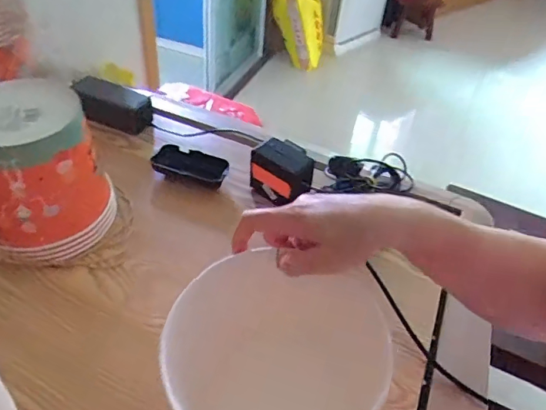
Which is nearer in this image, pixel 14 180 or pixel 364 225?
pixel 364 225

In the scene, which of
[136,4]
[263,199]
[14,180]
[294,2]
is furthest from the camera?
[294,2]

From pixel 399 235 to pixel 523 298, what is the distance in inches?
5.41

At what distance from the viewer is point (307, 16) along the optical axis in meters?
2.494

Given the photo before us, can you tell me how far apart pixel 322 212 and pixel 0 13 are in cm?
55.5

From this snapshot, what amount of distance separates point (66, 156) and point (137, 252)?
0.476 ft

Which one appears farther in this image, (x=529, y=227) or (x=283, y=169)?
(x=529, y=227)

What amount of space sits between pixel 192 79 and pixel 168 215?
209.6 centimetres

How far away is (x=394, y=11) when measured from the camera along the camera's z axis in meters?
2.672

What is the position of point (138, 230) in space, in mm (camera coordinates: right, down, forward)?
(-169, 31, 582)

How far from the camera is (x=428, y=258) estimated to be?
379 millimetres

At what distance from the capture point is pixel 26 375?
1.468 feet

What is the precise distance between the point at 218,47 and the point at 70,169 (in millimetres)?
2088

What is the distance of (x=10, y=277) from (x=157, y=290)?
0.167 metres

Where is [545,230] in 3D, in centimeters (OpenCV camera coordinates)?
(66.2, 6.0, 115.7)

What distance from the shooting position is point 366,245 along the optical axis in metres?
0.362

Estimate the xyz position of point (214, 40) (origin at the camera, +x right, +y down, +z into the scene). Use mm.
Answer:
(-304, -856, 2363)

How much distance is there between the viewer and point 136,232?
58.0cm

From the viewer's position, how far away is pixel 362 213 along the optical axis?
1.168ft

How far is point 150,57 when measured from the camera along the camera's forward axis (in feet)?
5.320

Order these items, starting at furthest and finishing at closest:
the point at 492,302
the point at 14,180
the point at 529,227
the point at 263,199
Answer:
the point at 529,227 → the point at 263,199 → the point at 14,180 → the point at 492,302

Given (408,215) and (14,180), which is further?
(14,180)

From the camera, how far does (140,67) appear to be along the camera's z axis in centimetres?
161.6
